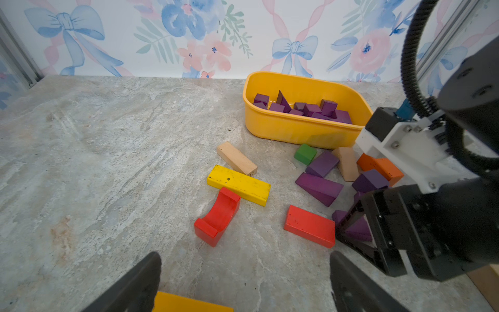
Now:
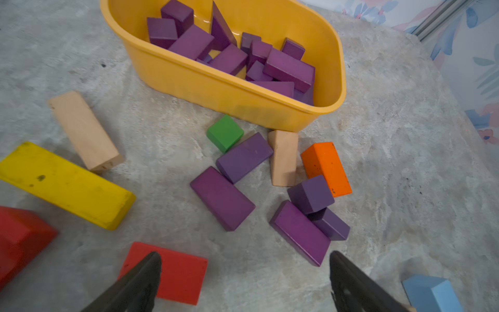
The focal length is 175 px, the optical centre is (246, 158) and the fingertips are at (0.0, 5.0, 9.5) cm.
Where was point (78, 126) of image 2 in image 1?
[234, 156]
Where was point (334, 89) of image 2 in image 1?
[367, 118]
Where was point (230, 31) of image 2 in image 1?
[288, 103]
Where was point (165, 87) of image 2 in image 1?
[266, 134]
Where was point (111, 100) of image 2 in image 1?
[238, 145]
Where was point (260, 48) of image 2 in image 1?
[310, 106]
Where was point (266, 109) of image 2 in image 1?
[329, 134]
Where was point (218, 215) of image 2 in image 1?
[320, 196]
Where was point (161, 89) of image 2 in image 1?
[263, 136]
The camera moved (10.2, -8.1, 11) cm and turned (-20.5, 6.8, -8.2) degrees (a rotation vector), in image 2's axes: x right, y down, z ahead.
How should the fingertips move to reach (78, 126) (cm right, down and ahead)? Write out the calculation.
In image 1: (234, 156)
Lens distortion: small
With the camera's turn undone = (234, 156) rotated by (20.5, -6.8, 8.2) degrees = (216, 86)
Disparity in x = 216 − 78 = 138 px
Pixels from centre = 216 − 246 = -30 px
Depth = (focal length × move right − pixels from centre × move ahead) / disparity = (175 × 10.2 − (-30) × 11) / 138 = (1785 − (-330)) / 138 = 2115 / 138 = 15.3 cm
Right of the camera ≈ -14.7 cm
Down from the camera ≈ -2.6 cm
Offset = (right, down, depth) − fingertips = (-14.7, -2.6, 15.3) − (0.0, 5.0, 9.5) = (-14.7, -7.6, 5.8) cm
Between the fingers? no
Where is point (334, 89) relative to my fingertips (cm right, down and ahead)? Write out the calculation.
In image 1: (367, 118)
Lens distortion: small
With the camera's turn undone = (367, 118) rotated by (20.5, -6.8, 8.2) degrees = (361, 68)
Disparity in x = 361 − 334 = 27 px
Pixels from centre = 361 − 246 = 115 px
Depth = (focal length × move right − pixels from centre × move ahead) / disparity = (175 × 10.2 − 115 × 11) / 27 = (1785 − 1265) / 27 = 520 / 27 = 19.3 cm
Right of the camera ≈ 9.8 cm
Down from the camera ≈ -7.1 cm
Offset = (right, down, depth) − fingertips = (9.8, -7.1, 19.3) − (0.0, 5.0, 9.5) = (9.8, -12.1, 9.8) cm
Between the fingers? no
